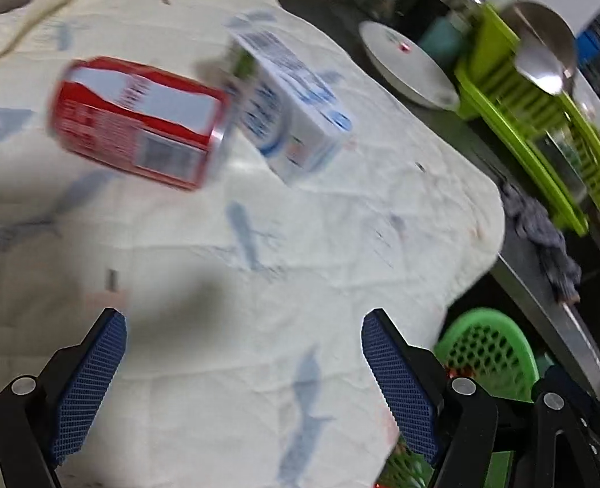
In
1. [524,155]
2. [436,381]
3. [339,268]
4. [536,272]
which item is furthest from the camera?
[524,155]

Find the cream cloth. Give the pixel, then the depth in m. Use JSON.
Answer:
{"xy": [185, 285], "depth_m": 0.200}

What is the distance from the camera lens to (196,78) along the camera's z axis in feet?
0.900

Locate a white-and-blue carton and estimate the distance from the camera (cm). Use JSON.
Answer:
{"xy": [290, 116], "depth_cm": 22.7}

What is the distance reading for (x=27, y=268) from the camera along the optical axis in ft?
0.510

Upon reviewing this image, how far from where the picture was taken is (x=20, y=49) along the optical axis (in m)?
0.200

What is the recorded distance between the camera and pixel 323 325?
9.20 inches

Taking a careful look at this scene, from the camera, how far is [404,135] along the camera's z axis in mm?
381

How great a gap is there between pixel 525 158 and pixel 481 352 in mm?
316

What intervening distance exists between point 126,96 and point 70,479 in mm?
212

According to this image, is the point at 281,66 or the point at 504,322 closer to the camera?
the point at 281,66

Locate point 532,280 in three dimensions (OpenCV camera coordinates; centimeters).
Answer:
(34.2, 5.8, 43.2)

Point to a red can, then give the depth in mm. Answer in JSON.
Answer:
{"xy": [139, 122], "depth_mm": 169}

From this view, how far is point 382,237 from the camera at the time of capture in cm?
29.2

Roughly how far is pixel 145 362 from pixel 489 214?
39.4 cm

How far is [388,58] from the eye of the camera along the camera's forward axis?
48.1cm

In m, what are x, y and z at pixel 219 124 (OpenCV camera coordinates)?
(-0.043, -0.065, 0.181)

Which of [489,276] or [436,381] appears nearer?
[436,381]

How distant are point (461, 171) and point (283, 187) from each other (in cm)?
25.8

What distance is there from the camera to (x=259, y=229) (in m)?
0.240
